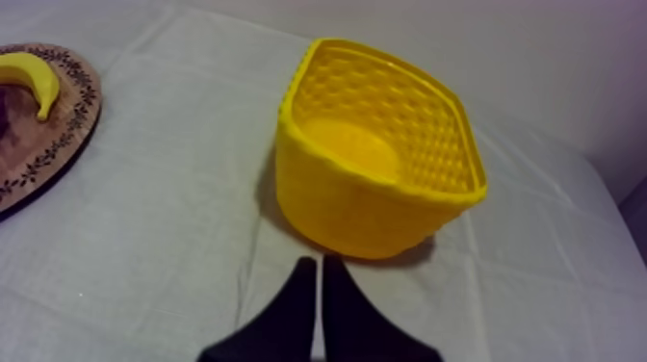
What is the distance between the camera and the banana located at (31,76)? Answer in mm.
295 mm
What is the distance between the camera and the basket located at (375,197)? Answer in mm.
255 mm
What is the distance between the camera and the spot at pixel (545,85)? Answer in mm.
638 mm
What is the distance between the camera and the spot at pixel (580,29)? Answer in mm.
553 mm
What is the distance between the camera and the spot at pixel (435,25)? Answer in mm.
580 mm
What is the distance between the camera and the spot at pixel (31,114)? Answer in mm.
296 mm
